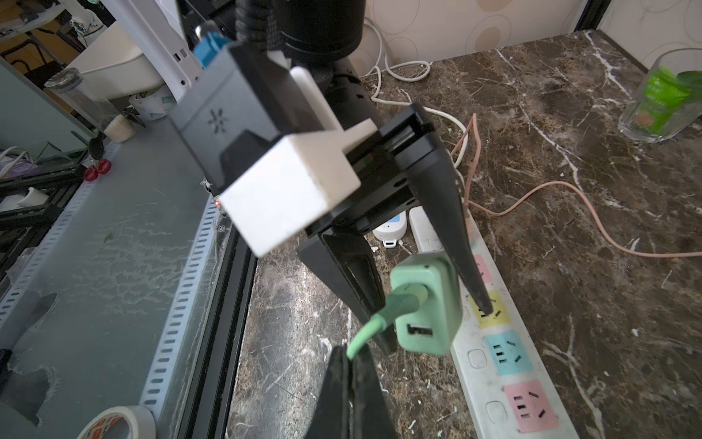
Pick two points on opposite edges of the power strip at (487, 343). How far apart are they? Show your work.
Actual span: about 8.2 cm
Endpoints: (454, 360), (525, 326)
Span in the image = sqrt((525 - 454)^2 + (360 - 326)^2) = 79 px
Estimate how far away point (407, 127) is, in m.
0.129
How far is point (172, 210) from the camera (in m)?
0.487
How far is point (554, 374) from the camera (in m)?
0.257
